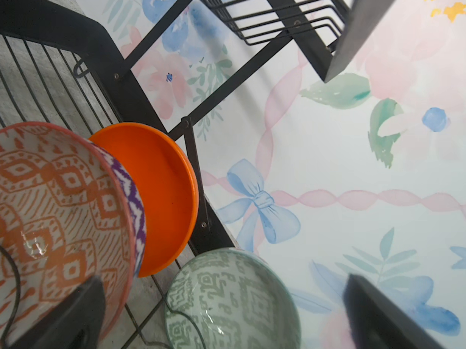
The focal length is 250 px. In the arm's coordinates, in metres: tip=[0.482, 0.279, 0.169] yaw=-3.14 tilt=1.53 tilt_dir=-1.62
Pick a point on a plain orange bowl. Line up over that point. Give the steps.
Plain orange bowl: pixel (155, 162)
Spot straight below the gripper: below the picture
Offset right in the picture ≈ -0.016 m
Offset up in the picture ≈ 0.116 m
Picture right, in the arm's axes = (cos(yaw), sin(yaw)) = (cos(-3.14), sin(-3.14)) = (-1.000, -0.002)
Picture up, in the arm's axes = (-sin(yaw), cos(yaw)) = (0.002, -1.000)
Move = offset right × picture right + offset up × picture up = -0.016 × (-1.000, -0.002) + 0.116 × (0.002, -1.000) = (0.016, -0.116) m
Goal = tip + move = (0.482, 0.279) + (0.016, -0.116) = (0.498, 0.163) m
Length of the move = √(0.016² + (-0.116)²) = 0.117 m
Already lined up (within 0.02 m)? 0.117 ≥ 0.02, so no
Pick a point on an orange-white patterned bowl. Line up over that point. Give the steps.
Orange-white patterned bowl: pixel (37, 195)
Spot straight below the gripper: below the picture
Offset right in the picture ≈ -0.062 m
Offset up in the picture ≈ 0.078 m
Picture right, in the arm's axes = (cos(yaw), sin(yaw)) = (cos(-3.14), sin(-3.14)) = (-1.000, -0.002)
Picture up, in the arm's axes = (-sin(yaw), cos(yaw)) = (0.002, -1.000)
Move = offset right × picture right + offset up × picture up = -0.062 × (-1.000, -0.002) + 0.078 × (0.002, -1.000) = (0.062, -0.078) m
Goal = tip + move = (0.482, 0.279) + (0.062, -0.078) = (0.544, 0.201) m
Length of the move = √(0.062² + (-0.078)²) = 0.100 m
Already lined up (within 0.02 m)? 0.100 ≥ 0.02, so no
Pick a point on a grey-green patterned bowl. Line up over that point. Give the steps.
Grey-green patterned bowl: pixel (226, 288)
Spot straight below the gripper: below the picture
Offset right in the picture ≈ 0.126 m
Offset up in the picture ≈ 0.100 m
Picture right, in the arm's axes = (cos(yaw), sin(yaw)) = (cos(-3.14), sin(-3.14)) = (-1.000, -0.002)
Picture up, in the arm's axes = (-sin(yaw), cos(yaw)) = (0.002, -1.000)
Move = offset right × picture right + offset up × picture up = 0.126 × (-1.000, -0.002) + 0.100 × (0.002, -1.000) = (-0.126, -0.100) m
Goal = tip + move = (0.482, 0.279) + (-0.126, -0.100) = (0.356, 0.179) m
Length of the move = √((-0.126)² + (-0.100)²) = 0.161 m
Already lined up (within 0.02 m)? 0.161 ≥ 0.02, so no
